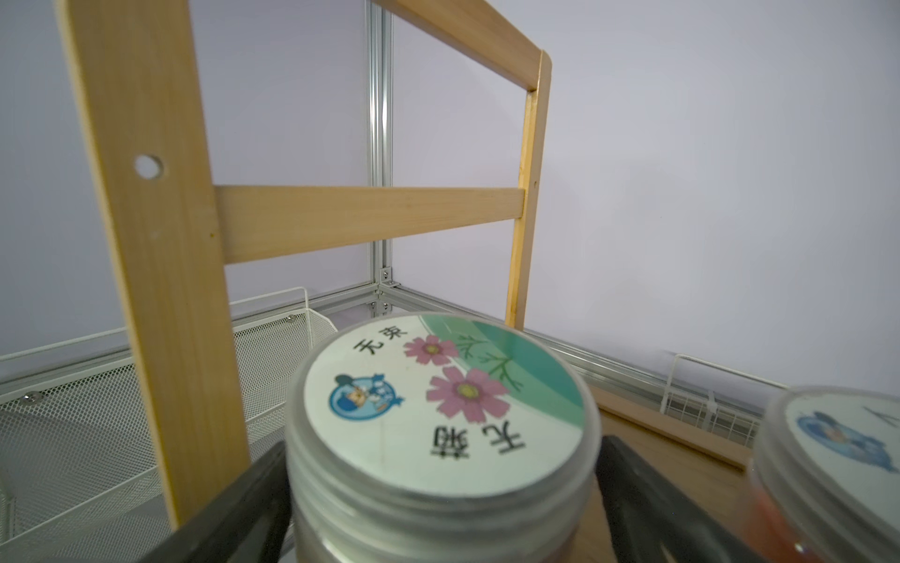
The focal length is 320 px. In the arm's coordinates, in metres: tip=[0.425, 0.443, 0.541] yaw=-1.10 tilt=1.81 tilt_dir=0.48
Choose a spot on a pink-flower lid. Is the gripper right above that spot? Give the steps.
Pink-flower lid: pixel (441, 405)
Spot straight below the gripper: (446, 455)
Error right in the picture ≈ -0.001 m
Error up in the picture ≈ -0.016 m, after correcting for the viewing angle (in raw pixels, the point is above the landing spot)
Picture right, in the arm's axes = (cos(yaw), sin(yaw)) = (cos(-1.10), sin(-1.10)) = (0.454, -0.891)
Picture up, in the arm's axes = (-sin(yaw), cos(yaw)) = (0.891, 0.454)
Move = error right × picture right + error up × picture up = -0.001 × (0.454, -0.891) + (-0.016) × (0.891, 0.454) = (-0.015, -0.006) m
Target = tip + move = (0.425, 0.443) + (-0.015, -0.006) = (0.410, 0.437) m
Distance to move = √((-0.015)² + (-0.006)²) = 0.016 m
Lined up (within 0.02 m)? 0.016 < 0.02, so yes
